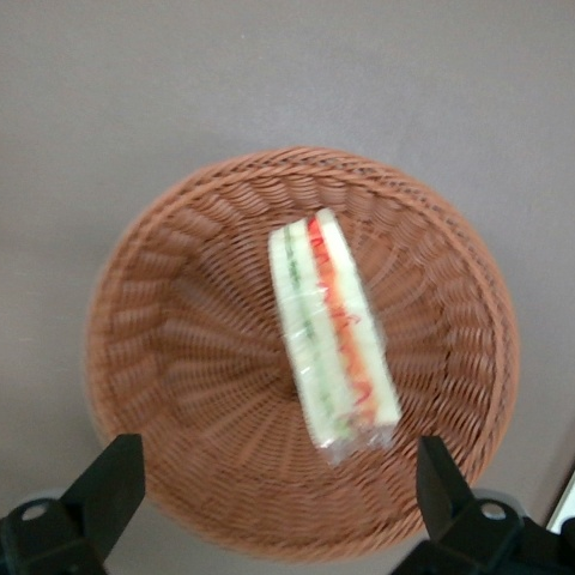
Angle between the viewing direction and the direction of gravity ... 10°
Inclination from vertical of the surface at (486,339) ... 27°
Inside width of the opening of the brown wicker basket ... 274 mm
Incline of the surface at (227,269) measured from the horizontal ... 3°
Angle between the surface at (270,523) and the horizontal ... 58°
